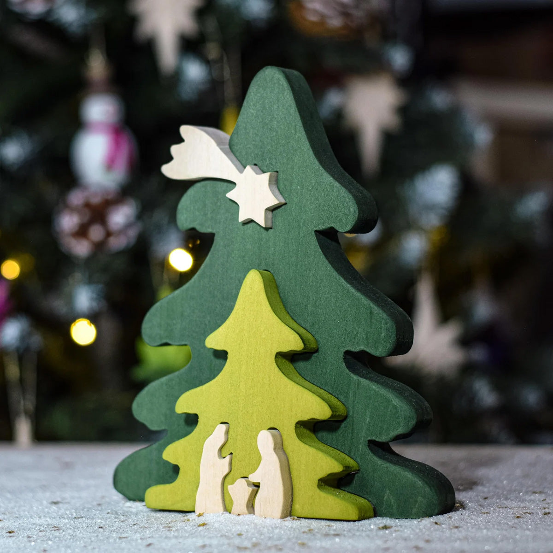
Tell me if the pinecone ornament near <96, 222> is wider than 30 millimetres. Return a boolean.
Answer: True
Which one is closer to the lens, the pinecone ornament near <96, 222> or the wooden christmas tree figurine near <303, 296>, in this image?
Answer: The wooden christmas tree figurine.
I need to know which of the shooting star ornament near <226, 167> and the snowman ornament near <102, 144> is farther from the camera.
Answer: The snowman ornament.
